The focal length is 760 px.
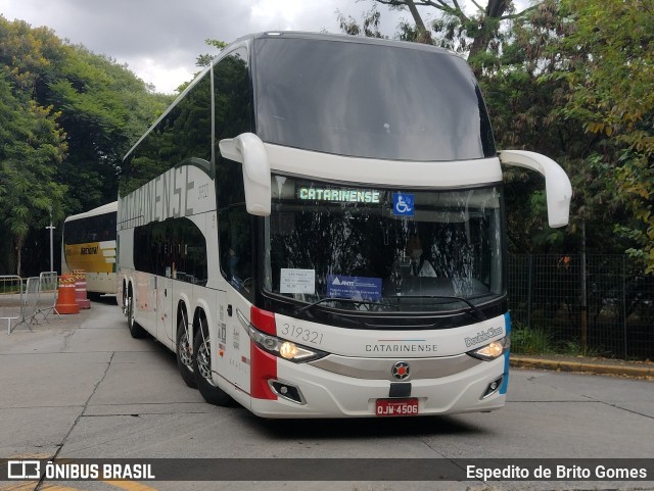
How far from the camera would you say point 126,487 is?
586 cm

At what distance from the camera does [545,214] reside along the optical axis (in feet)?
49.5

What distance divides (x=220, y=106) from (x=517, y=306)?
9.29 m

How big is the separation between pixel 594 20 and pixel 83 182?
118ft

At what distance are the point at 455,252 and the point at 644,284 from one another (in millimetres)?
8788

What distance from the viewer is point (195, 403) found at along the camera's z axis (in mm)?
9148

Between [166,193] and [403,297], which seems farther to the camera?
[166,193]

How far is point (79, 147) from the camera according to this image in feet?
146

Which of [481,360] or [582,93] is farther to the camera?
[582,93]

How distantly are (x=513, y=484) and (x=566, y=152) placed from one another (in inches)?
470

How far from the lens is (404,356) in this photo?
272 inches

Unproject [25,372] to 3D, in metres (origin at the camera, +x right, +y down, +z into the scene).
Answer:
(-4.64, 1.95, 11.73)

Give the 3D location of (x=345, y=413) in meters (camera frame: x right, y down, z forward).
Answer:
(0.17, 1.52, 6.87)

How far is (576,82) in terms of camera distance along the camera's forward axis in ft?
45.4

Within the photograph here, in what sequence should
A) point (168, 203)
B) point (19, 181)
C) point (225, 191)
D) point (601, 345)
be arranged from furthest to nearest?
1. point (19, 181)
2. point (601, 345)
3. point (168, 203)
4. point (225, 191)

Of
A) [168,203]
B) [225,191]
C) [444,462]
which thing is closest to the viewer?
[444,462]

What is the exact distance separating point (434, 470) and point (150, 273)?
817 cm

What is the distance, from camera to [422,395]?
23.0 ft

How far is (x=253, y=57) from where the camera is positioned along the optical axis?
24.6 feet

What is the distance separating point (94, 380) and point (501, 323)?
622 cm

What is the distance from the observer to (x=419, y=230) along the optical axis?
7.29m

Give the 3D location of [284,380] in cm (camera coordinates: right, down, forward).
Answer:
(-38, 120, 678)

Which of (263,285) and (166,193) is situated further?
(166,193)
